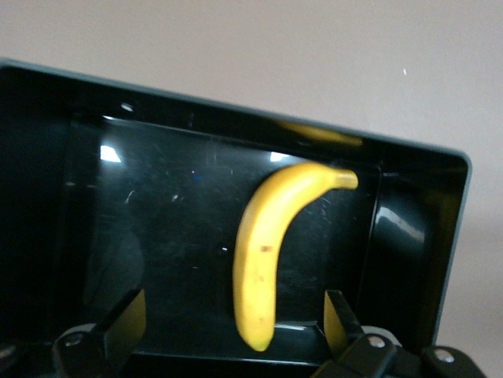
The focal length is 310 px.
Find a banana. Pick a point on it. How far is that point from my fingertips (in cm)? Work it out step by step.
Where the fingertips would meet: at (234, 307), depth: about 16.4 cm
Banana: at (271, 244), depth: about 26.5 cm
Ahead = object depth - fingertip depth = 26.5 - 16.4 = 10.1 cm
Right of the fingertips: about 2.6 cm
Down from the fingertips: about -1.7 cm
Distance = sqrt(ahead^2 + right^2 + down^2) = sqrt(10.1^2 + 2.6^2 + (-1.7)^2) = 10.6 cm
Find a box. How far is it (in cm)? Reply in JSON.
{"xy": [447, 229], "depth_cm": 22.7}
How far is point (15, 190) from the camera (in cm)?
20.8
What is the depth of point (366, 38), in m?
0.304
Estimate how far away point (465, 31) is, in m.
0.319
